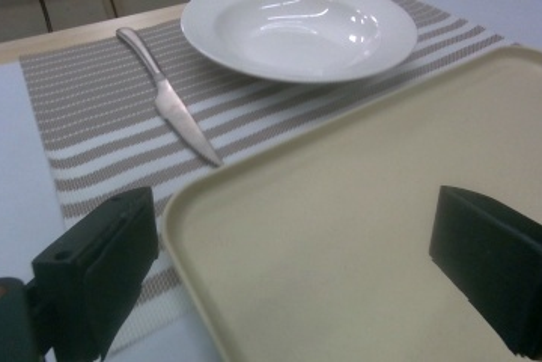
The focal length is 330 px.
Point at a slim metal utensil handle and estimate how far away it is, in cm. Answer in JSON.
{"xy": [125, 33], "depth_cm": 33.0}
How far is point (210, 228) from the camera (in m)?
0.187
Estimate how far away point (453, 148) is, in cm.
23.6
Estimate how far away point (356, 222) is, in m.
0.194
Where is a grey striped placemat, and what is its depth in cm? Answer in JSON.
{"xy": [115, 150], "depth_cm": 22.9}
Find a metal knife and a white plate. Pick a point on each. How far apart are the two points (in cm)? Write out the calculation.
Metal knife: at (172, 109), depth ≈ 25.6 cm
White plate: at (289, 41), depth ≈ 32.4 cm
Difference in the image plane ≈ 12.8 cm
Depth difference = 32.4 − 25.6 = 6.8 cm
Straight-line distance = √(difference in the image plane² + depth difference²) = √(12.8² + 6.8²) = 14.5 cm
